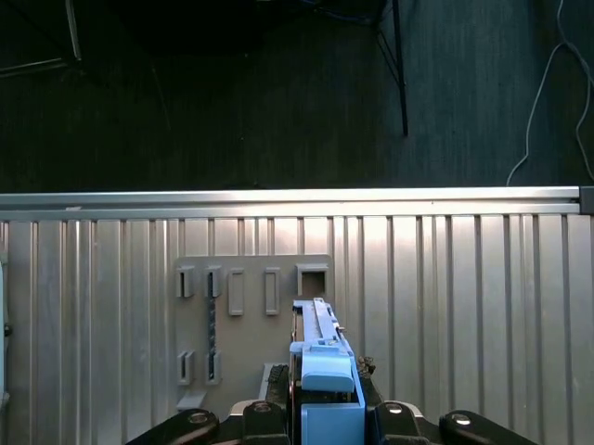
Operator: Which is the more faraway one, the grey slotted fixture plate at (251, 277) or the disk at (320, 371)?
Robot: The grey slotted fixture plate.
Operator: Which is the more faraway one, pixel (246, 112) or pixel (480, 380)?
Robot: Pixel (246, 112).
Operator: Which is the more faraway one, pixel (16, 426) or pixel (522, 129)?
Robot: Pixel (522, 129).
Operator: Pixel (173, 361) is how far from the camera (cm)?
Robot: Around 48.5 centimeters.
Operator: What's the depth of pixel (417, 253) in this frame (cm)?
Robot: 49.2 centimeters, roughly.
